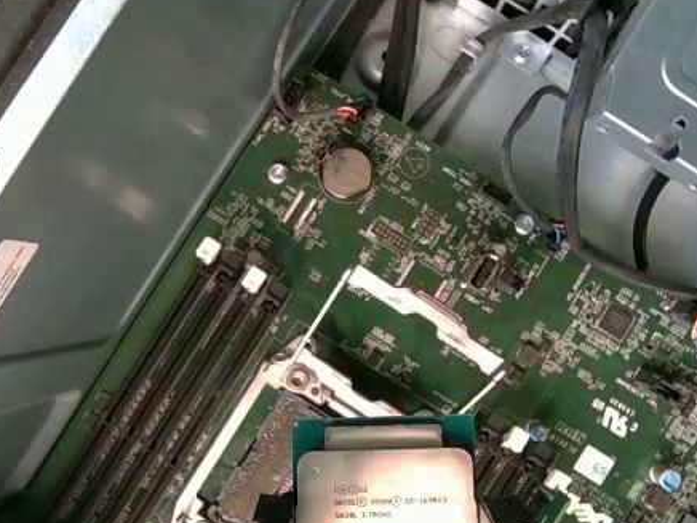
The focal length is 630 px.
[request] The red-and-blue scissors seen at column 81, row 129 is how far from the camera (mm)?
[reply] I can't find the red-and-blue scissors in this picture.
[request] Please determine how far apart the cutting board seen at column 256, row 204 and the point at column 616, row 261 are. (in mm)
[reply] I'd need a view that shows the cutting board, and this one doesn't.
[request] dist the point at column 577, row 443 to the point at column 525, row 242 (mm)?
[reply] My estimate is 83 mm.
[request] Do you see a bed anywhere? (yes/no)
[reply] No
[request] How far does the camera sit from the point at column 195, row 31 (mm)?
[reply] Approximately 161 mm.
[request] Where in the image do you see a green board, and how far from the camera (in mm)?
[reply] column 608, row 360, 251 mm
